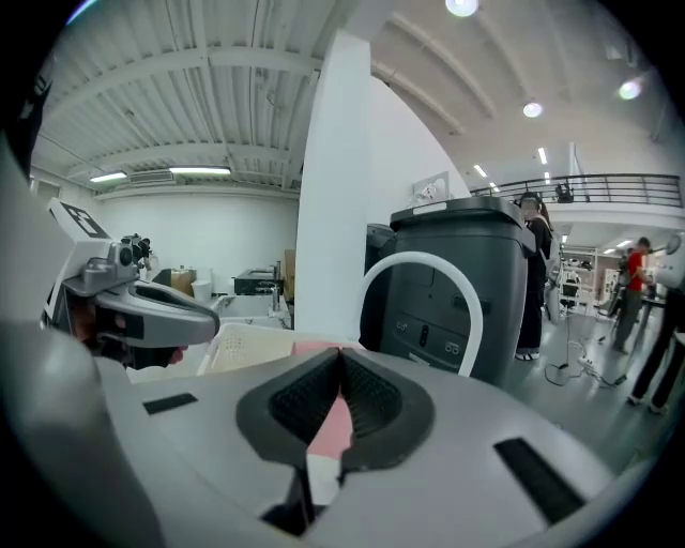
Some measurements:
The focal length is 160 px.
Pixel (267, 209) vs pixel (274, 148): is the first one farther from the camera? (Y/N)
Y
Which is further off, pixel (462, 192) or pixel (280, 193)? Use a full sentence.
Comparing how far pixel (462, 192) and pixel (280, 193) are from the camera, the farther is pixel (280, 193).
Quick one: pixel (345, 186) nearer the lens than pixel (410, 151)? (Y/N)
Y
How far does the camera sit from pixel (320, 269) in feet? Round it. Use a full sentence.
Pixel (320, 269) appears at a camera distance of 2ft.
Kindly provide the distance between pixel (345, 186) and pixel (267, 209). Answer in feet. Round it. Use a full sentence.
As the crow flies, pixel (345, 186) to pixel (267, 209) is 12ft.
